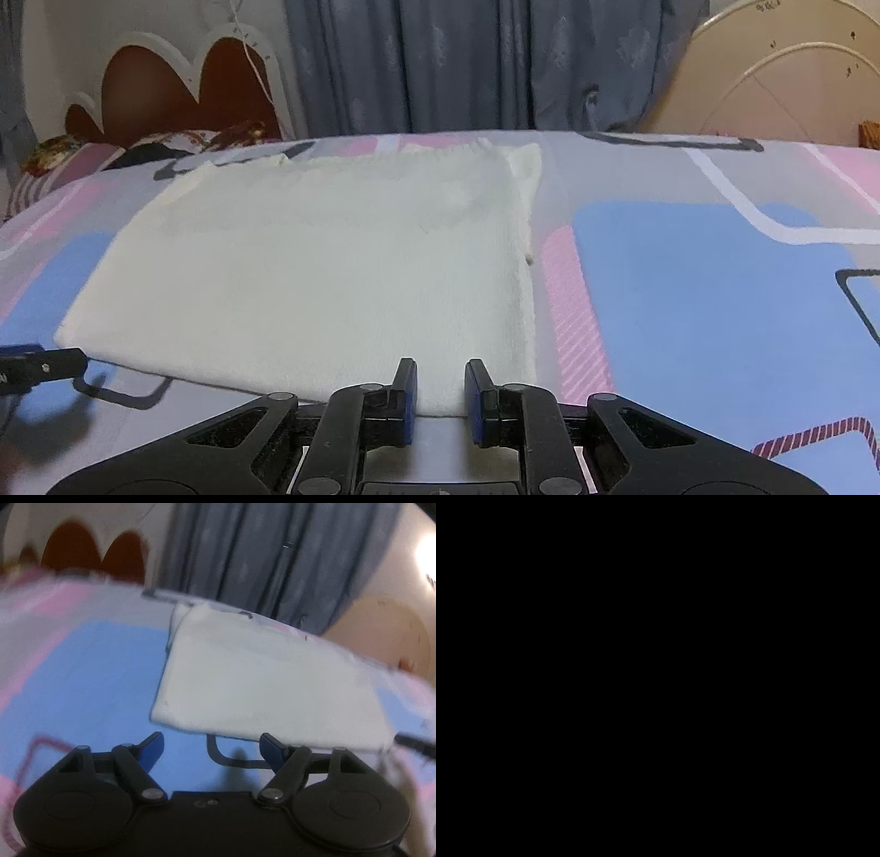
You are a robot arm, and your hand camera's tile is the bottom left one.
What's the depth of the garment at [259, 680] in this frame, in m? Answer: It's about 0.246 metres away.
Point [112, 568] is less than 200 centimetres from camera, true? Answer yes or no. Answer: yes
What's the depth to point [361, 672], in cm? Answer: About 36.7 centimetres.
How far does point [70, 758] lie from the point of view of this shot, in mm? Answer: Looks like 75 millimetres.
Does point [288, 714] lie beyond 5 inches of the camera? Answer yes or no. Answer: yes
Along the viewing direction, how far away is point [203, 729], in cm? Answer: 17.5 centimetres.
